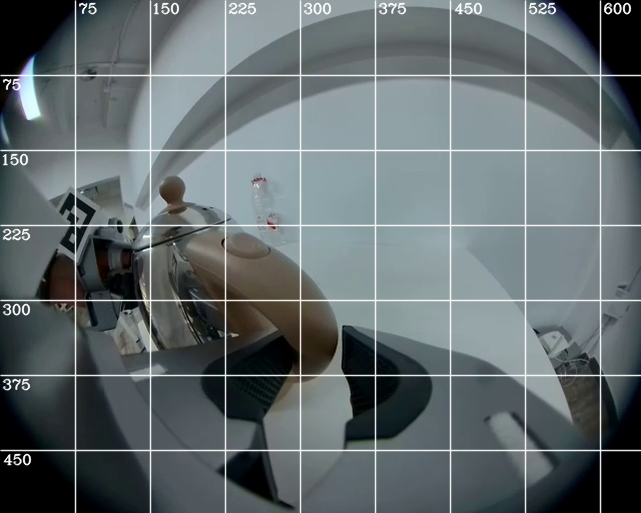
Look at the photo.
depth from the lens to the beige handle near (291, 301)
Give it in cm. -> Around 7.5 cm.
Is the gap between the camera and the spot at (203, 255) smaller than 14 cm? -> Yes.
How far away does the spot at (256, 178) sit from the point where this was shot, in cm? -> About 52.6 cm.
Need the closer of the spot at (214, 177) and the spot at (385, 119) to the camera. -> The spot at (385, 119) is closer to the camera.
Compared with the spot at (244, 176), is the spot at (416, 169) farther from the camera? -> No.
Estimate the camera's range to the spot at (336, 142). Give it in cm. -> The camera is 38.9 cm from the spot at (336, 142).
